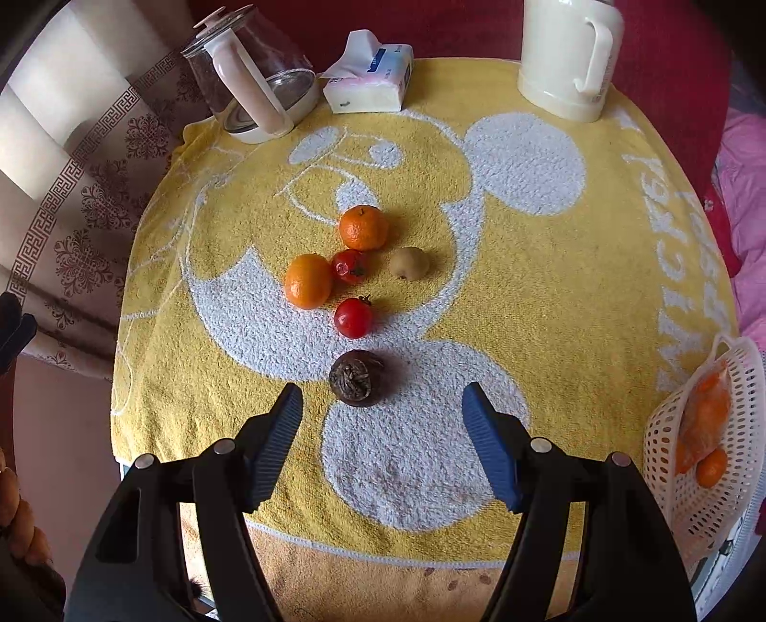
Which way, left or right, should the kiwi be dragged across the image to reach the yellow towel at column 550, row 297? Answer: right
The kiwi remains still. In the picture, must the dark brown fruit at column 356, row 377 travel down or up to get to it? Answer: up
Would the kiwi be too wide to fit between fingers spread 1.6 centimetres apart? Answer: yes
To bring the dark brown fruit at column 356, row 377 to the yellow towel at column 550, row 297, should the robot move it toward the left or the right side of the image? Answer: right
